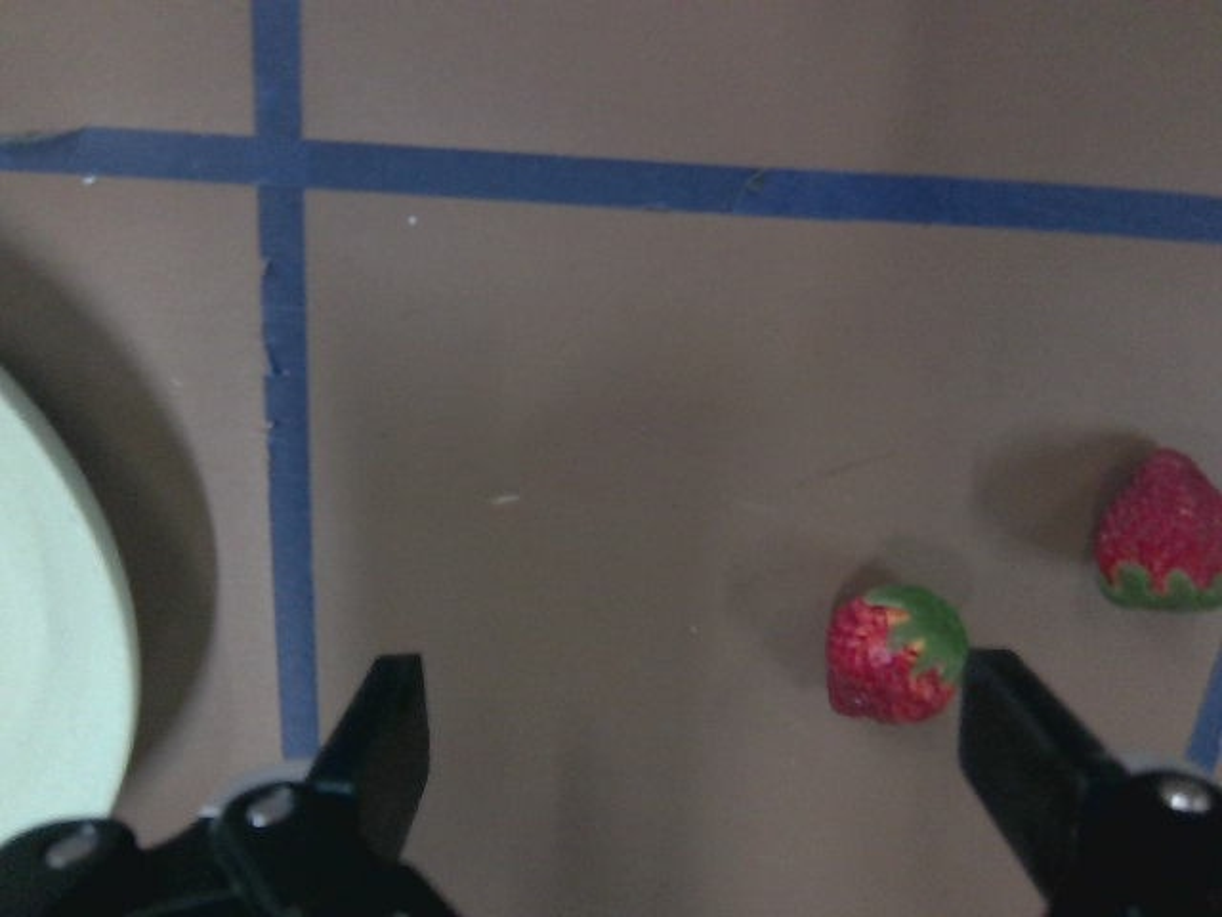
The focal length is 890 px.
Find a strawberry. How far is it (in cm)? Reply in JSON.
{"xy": [898, 640], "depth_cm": 20.1}
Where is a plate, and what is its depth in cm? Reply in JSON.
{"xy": [69, 663], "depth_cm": 20.8}
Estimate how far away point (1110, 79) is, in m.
0.18
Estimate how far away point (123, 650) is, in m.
0.20
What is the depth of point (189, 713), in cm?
22.7
